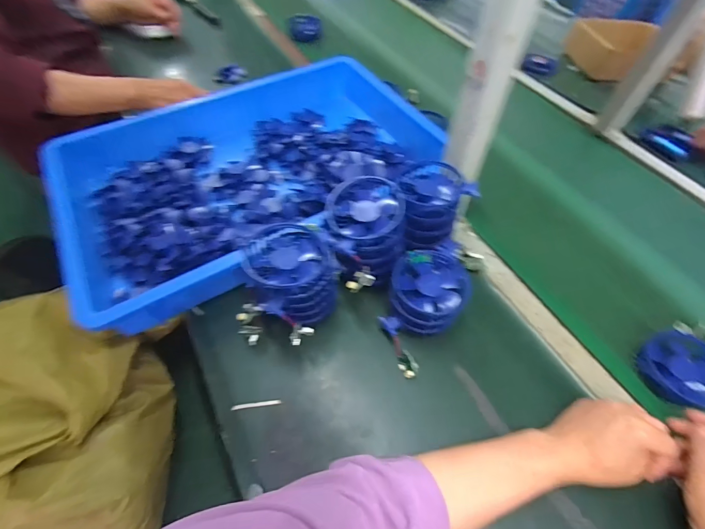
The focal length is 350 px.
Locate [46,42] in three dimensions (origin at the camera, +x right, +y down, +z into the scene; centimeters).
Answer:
(-61.4, -44.7, 71.3)

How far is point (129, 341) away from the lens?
0.902 metres

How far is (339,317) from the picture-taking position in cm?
48.9

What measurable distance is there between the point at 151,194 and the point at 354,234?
380mm

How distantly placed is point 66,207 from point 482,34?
1.815 ft

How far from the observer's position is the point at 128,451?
33.12 inches

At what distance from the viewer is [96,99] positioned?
2.168 ft

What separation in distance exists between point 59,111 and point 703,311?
106.3cm

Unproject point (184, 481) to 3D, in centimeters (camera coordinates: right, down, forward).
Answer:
(-43.8, 56.4, 92.4)

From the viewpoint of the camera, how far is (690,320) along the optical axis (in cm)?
47.8

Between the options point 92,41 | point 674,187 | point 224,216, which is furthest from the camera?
point 92,41

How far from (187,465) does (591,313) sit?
3.296 feet

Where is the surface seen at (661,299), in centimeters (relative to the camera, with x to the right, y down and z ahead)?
(43.1, 4.9, 49.6)

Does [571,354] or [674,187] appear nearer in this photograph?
[571,354]

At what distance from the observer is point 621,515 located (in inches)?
13.93

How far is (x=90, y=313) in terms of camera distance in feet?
1.281

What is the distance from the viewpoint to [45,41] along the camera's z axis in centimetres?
70.9

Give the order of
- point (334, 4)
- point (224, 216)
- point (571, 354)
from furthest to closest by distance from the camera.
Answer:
point (334, 4)
point (224, 216)
point (571, 354)

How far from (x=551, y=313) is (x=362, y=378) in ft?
0.892

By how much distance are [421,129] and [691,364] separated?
1.612 ft

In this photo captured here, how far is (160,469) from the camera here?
0.882m

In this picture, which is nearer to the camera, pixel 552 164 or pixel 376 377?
pixel 376 377

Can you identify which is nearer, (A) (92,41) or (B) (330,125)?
(B) (330,125)
